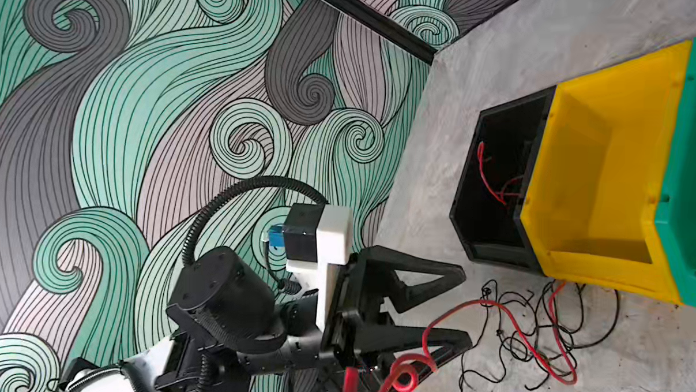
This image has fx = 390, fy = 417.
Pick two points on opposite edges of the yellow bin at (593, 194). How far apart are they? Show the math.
Real span ≈ 18.2 cm
Edge pixels: (599, 285), (608, 68)
Span in the image = √((608 − 599)² + (285 − 68)²) = 217 px
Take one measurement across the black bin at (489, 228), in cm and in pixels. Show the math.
Real span ≈ 18.2 cm
Edge pixels: (494, 263), (506, 103)
Span in the image = √((506 − 494)² + (263 − 103)²) = 160 px
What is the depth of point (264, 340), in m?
0.32
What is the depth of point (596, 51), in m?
0.48
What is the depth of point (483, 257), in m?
0.48
